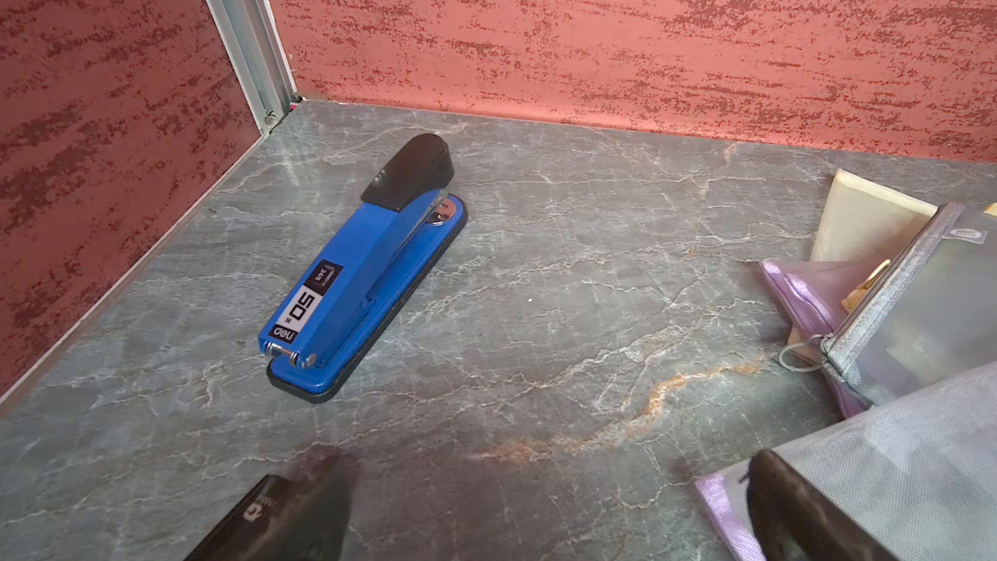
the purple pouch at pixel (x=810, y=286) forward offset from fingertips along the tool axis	14.8 cm
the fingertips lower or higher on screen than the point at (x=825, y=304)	lower
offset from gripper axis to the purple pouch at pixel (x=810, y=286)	16.1 cm to the right; 4.5 cm down
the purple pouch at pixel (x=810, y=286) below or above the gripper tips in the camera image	above
